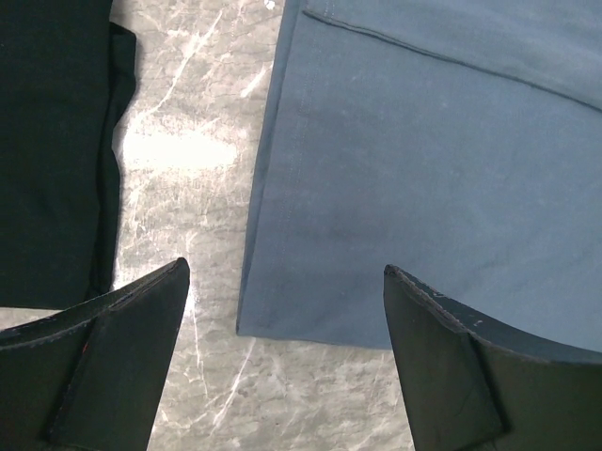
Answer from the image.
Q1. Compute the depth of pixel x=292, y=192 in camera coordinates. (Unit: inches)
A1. 10.6 inches.

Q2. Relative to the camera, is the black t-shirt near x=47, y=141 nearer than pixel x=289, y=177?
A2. Yes.

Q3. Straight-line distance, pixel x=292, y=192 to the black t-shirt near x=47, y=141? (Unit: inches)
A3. 6.2 inches.

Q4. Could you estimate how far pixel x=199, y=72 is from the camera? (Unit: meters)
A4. 0.252 meters.

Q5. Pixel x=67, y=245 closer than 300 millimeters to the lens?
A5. Yes.

